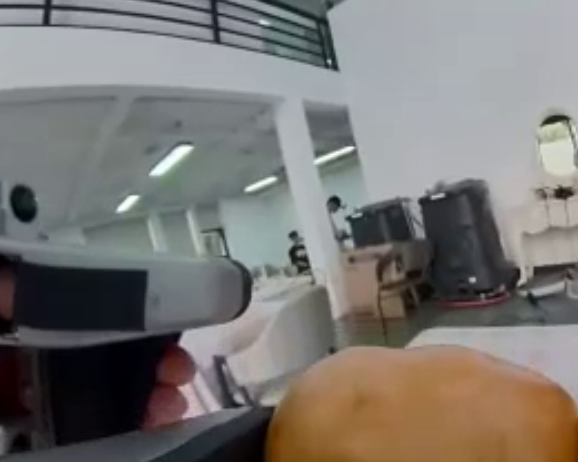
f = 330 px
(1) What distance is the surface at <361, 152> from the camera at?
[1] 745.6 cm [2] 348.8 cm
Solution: [2]
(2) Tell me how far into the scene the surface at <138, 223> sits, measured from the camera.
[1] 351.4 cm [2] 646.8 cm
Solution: [2]
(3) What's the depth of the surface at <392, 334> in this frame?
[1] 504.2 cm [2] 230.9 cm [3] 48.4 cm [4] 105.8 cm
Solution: [2]
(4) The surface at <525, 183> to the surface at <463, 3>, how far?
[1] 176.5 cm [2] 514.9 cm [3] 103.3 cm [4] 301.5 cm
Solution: [1]
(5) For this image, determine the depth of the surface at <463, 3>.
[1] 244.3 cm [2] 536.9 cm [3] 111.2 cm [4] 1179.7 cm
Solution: [1]
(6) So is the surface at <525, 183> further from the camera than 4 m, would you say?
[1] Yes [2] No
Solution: [2]
